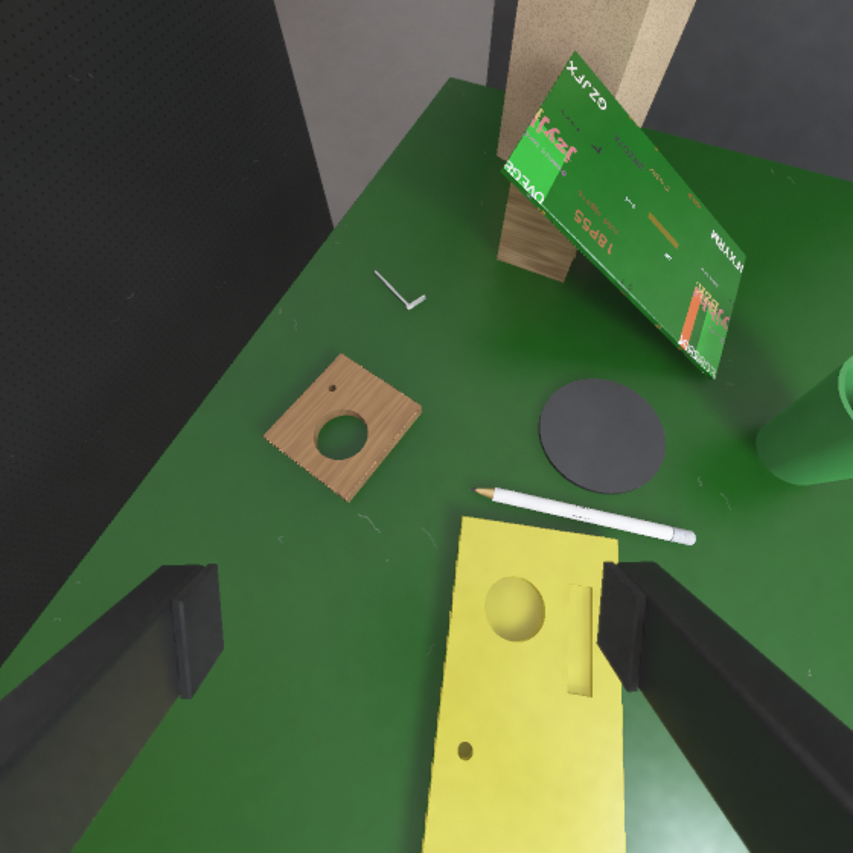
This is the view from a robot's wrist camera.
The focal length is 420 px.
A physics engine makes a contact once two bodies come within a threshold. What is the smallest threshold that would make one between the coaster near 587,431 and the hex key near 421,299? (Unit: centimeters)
13
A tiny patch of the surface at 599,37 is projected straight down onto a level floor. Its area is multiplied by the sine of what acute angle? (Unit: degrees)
0
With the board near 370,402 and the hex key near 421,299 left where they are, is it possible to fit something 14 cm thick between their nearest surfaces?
no
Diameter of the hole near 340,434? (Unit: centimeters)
4
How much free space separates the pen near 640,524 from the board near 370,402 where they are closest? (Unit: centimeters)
6
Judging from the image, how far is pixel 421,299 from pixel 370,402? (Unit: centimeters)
10
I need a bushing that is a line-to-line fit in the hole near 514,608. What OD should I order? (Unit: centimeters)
4
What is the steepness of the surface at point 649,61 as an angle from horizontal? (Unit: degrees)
90
